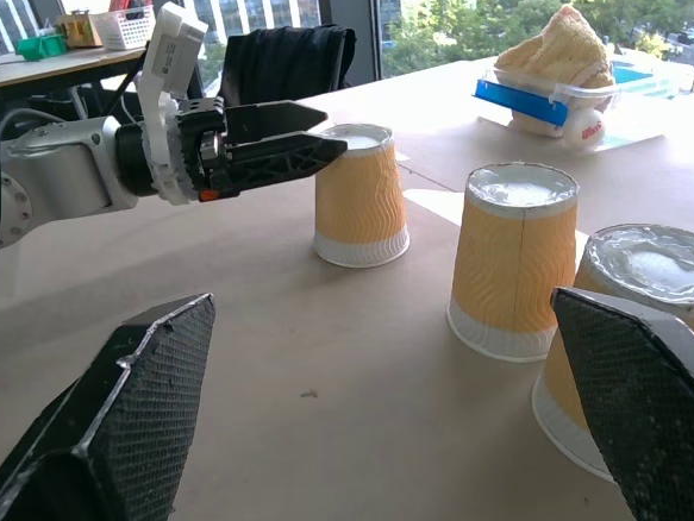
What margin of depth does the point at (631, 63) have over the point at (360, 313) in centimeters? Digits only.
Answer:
20.9
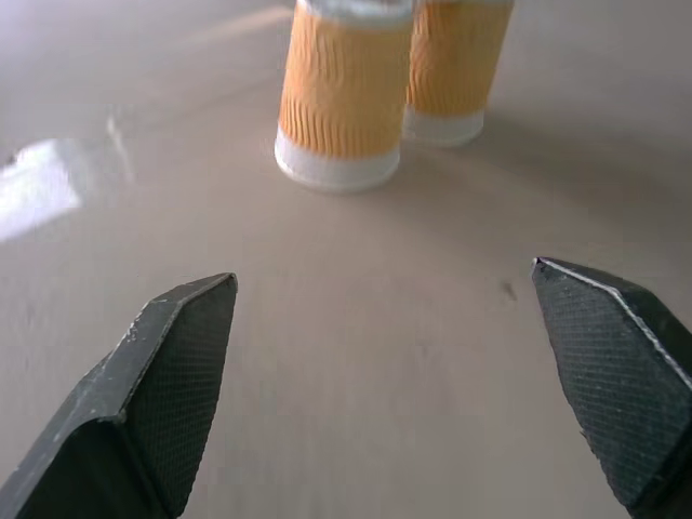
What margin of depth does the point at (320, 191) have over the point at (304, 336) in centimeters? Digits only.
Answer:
6.2
